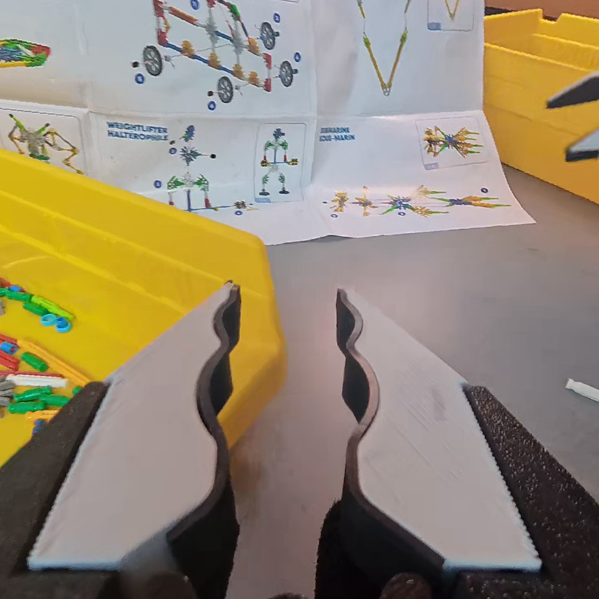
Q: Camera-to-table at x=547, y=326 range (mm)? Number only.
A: 307
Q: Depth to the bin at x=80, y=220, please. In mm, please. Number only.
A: 249
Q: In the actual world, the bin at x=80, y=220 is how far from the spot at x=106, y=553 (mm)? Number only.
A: 222
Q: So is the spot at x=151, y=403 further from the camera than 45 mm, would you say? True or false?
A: True.
